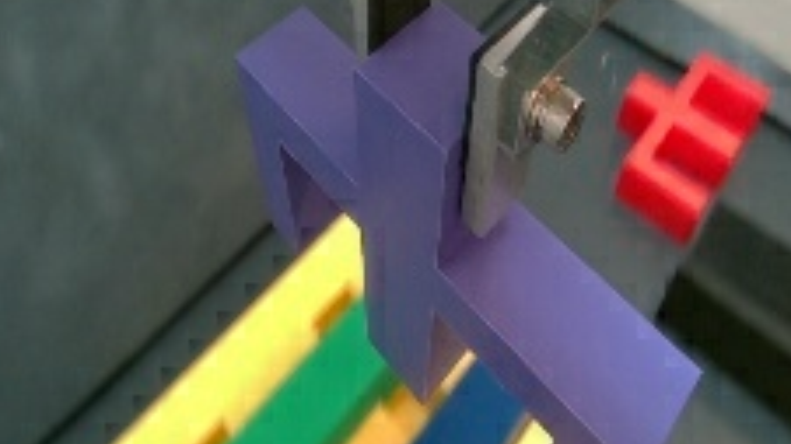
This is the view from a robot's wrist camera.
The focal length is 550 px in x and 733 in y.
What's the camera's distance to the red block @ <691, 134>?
Roughly 47.4 cm.
